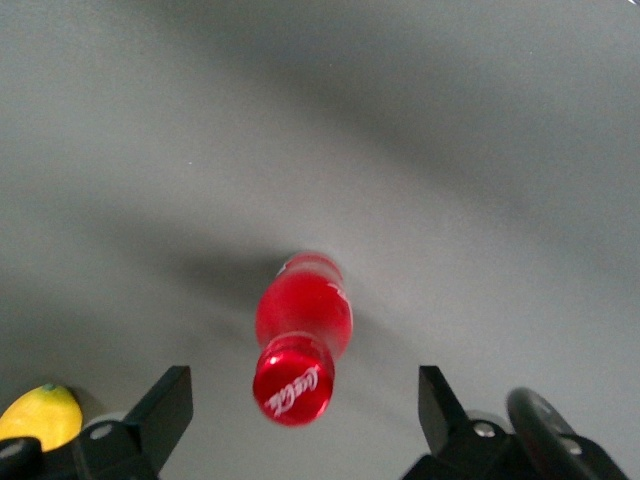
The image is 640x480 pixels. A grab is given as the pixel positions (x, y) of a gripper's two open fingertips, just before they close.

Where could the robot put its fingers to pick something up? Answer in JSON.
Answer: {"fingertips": [[232, 350], [356, 357]]}

